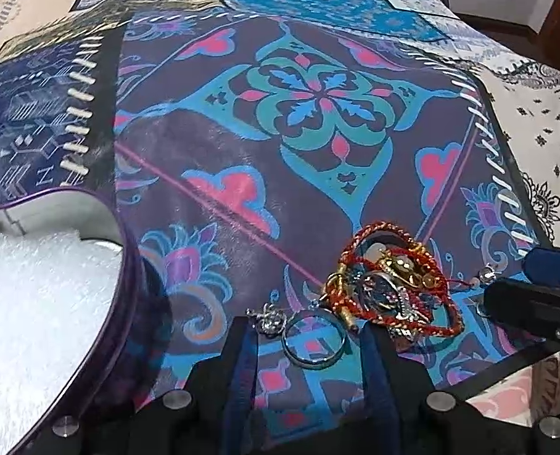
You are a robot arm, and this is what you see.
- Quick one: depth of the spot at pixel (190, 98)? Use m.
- Roughly 0.155 m from the viewpoint.
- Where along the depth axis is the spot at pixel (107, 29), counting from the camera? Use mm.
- 183 mm or so.
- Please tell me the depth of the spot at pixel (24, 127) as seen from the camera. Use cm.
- It's 14.4 cm away.
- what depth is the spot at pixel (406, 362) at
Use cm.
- The depth is 9.0 cm.
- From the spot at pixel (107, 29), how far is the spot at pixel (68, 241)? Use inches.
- Best guess: 5.7 in.
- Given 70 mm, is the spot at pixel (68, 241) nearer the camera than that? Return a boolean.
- false
